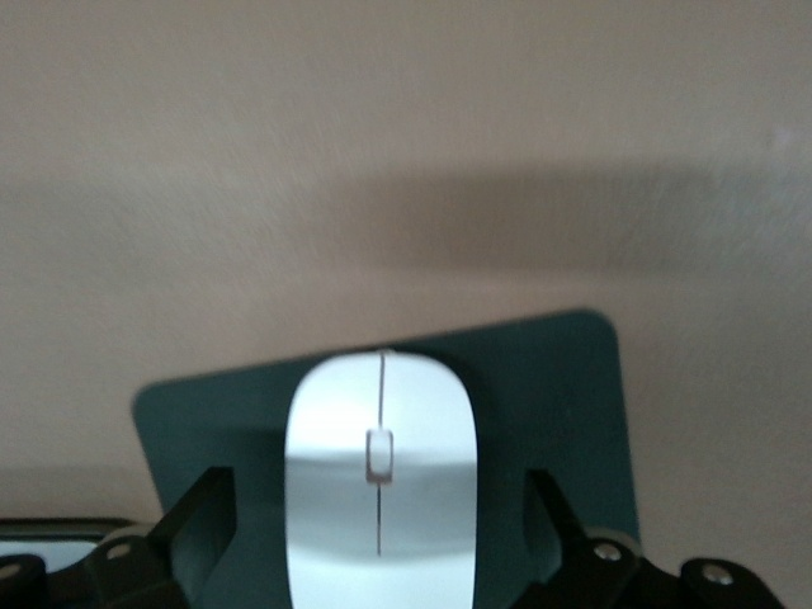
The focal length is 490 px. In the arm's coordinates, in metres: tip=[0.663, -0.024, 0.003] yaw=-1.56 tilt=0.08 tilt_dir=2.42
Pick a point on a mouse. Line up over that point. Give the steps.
Mouse: pixel (382, 430)
Going straight down, the gripper lands at: (379, 495)
Offset right in the picture ≈ 0.004 m
Offset up in the picture ≈ 0.028 m
Picture right, in the arm's axes = (cos(yaw), sin(yaw)) = (cos(-1.56), sin(-1.56)) = (0.011, -1.000)
Picture up, in the arm's axes = (-sin(yaw), cos(yaw)) = (1.000, 0.011)
Move = offset right × picture right + offset up × picture up = 0.004 × (0.011, -1.000) + 0.028 × (1.000, 0.011) = (0.028, -0.004) m
Target = tip + move = (0.663, -0.024) + (0.028, -0.004) = (0.691, -0.028) m
Distance to move = √(0.028² + (-0.004)²) = 0.028 m
Lined up before the move (within 0.02 m)? 0.028 ≥ 0.02, so no
